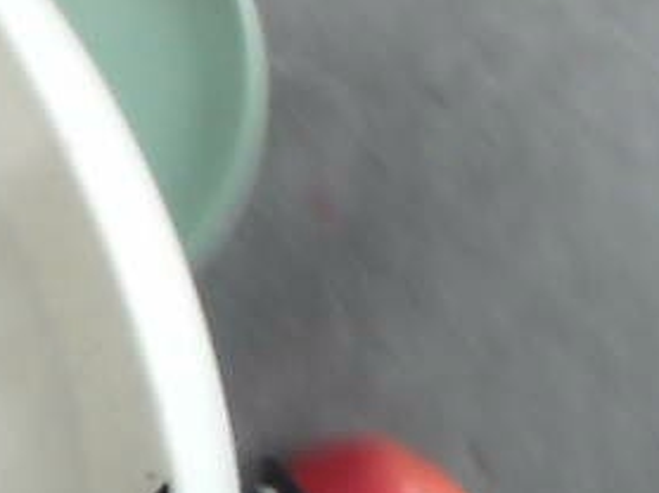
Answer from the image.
Between the surface at (534,235) and the surface at (65,271), what's the distance? Answer in a sentence.
Answer: The estimated distance from the surface at (65,271) to the surface at (534,235) is 406 millimeters.
Is the surface at (65,271) more in the foreground than the surface at (271,84)? Answer yes or no.
Answer: Yes
The surface at (333,34) — depth? Answer in a sentence.
Answer: The distance from the camera to the surface at (333,34) comes out to 548 millimeters.
